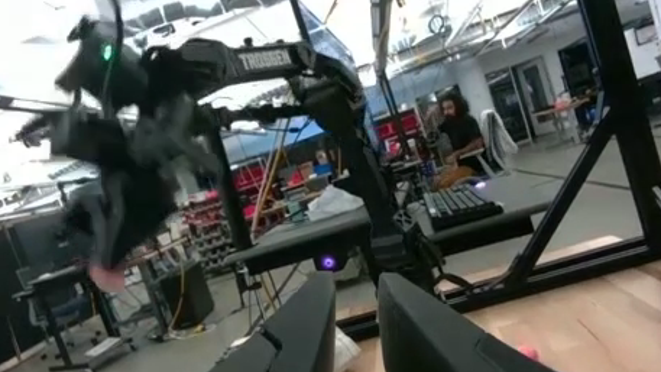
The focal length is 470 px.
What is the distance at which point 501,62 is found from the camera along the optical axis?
5082 mm

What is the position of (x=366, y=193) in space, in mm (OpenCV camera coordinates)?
(53, 12, 713)

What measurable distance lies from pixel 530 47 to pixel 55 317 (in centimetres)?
520.4

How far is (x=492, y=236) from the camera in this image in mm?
1035

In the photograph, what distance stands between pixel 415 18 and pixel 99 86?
189.37 inches

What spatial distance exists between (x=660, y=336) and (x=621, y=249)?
26.1 centimetres

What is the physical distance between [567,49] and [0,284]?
6.017 metres

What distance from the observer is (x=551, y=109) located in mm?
5024

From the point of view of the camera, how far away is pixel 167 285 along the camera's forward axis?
12.593 ft

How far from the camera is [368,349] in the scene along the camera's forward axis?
0.694 m

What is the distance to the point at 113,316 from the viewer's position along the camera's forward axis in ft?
12.988

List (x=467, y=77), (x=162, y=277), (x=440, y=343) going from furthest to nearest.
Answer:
(x=467, y=77), (x=162, y=277), (x=440, y=343)

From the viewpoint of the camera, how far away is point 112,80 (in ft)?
1.340

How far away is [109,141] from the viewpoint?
378mm

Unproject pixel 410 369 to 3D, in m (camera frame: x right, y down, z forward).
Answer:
(0.014, 0.032, 0.080)

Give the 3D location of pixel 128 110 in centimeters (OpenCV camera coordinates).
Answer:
(-17.4, -6.4, 39.8)

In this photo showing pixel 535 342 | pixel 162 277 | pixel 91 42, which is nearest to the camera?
pixel 91 42

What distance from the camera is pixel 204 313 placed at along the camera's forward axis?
3927mm

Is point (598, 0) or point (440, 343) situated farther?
point (598, 0)

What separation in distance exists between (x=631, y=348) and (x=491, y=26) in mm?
4986

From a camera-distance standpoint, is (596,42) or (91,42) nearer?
(91,42)

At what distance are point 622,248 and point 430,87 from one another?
4496mm

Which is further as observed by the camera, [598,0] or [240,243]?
[240,243]
